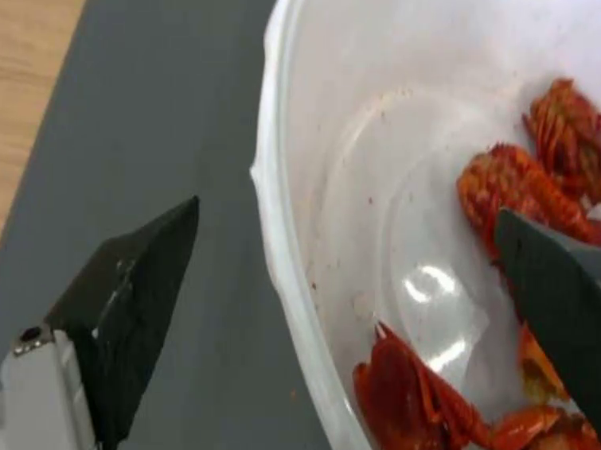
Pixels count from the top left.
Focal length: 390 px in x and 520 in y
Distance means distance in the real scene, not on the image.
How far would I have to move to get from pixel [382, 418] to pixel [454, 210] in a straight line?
0.091 m.
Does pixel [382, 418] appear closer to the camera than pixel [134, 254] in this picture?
No.
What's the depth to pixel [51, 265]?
0.178 m.
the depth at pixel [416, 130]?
0.206 m.
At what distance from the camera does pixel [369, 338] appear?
0.177 m.
